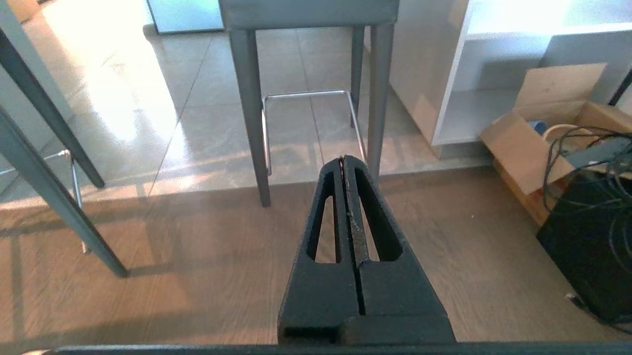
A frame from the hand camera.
depth reading for point (x=10, y=97): 1129 mm
point (x=519, y=99) camera depth: 979 mm
point (x=149, y=46) observed depth: 2096 mm
Euclidean distance point (x=92, y=283) to point (x=519, y=99): 1326 mm
point (x=454, y=162) depth from viewpoint: 1156 mm
point (x=92, y=283) depth estimate: 820 mm
